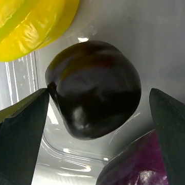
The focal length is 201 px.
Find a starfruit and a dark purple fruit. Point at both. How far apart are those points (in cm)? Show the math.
Starfruit: at (24, 6), depth ~ 12.4 cm
Dark purple fruit: at (93, 88), depth ~ 11.4 cm
Offset across the image ~ 6.6 cm
Depth offset = 12.4 - 11.4 = 1.0 cm
Total distance = sqrt(offset across the image**2 + depth offset**2) = sqrt(6.6**2 + 1.0**2) = 6.7 cm
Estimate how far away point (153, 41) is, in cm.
15.7
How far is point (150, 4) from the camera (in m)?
0.149
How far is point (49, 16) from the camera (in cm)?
12.6
